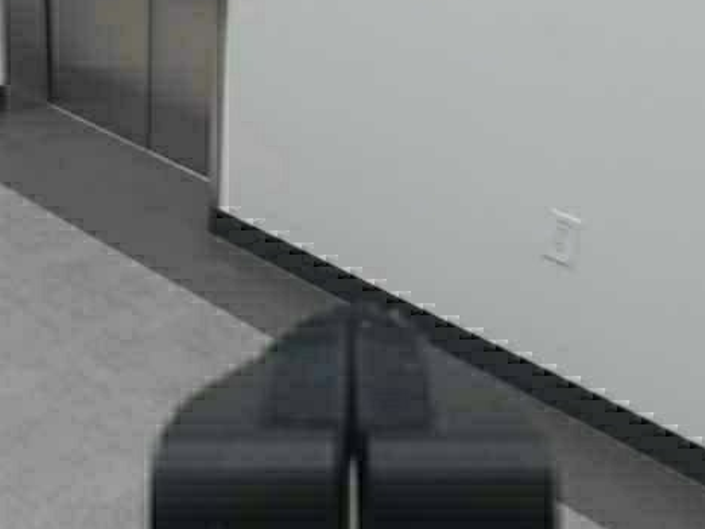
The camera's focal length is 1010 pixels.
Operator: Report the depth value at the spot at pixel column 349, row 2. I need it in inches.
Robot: The camera is 92.6 inches from the spot at pixel column 349, row 2.
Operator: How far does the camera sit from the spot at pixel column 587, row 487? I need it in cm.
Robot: Its depth is about 205.1 centimetres.
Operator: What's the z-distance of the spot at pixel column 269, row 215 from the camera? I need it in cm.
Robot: Somewhere near 272.2 centimetres.
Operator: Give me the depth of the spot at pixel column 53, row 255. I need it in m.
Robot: 2.689 metres, roughly.
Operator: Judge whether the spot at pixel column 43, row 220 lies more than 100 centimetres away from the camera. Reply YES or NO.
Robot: YES
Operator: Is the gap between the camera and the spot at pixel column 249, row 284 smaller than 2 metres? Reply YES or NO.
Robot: NO
